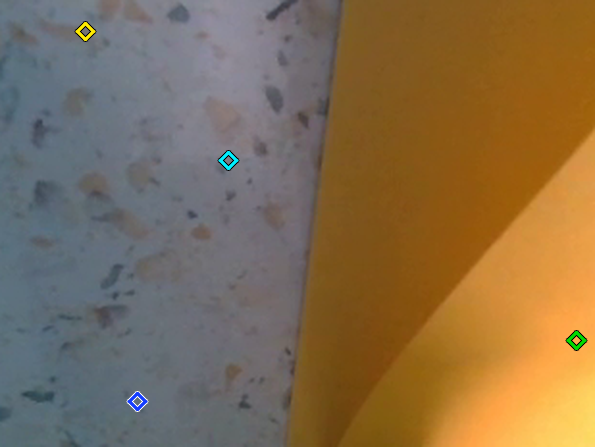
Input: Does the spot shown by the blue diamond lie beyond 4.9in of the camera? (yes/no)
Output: no
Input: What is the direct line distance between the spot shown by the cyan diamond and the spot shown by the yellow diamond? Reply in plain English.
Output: Just about 0.6in.
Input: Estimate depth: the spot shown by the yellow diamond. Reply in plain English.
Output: I'd estimate 2.6in.
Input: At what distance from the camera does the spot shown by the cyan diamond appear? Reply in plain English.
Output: Roughly 2.9in.
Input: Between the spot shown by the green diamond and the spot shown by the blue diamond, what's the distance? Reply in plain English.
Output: I get 2.1in.
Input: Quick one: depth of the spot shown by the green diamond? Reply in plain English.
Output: The depth is 3.6in.
